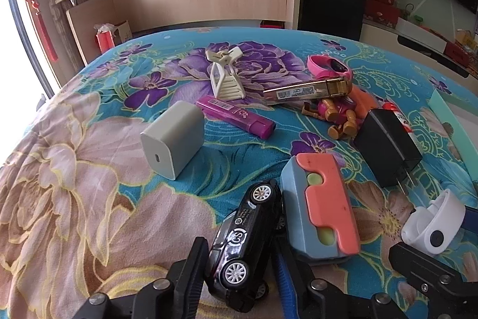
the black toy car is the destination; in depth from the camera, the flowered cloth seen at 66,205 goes closer
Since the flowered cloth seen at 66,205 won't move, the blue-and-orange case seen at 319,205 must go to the left in the image to meet it.
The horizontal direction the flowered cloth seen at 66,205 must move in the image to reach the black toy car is right.
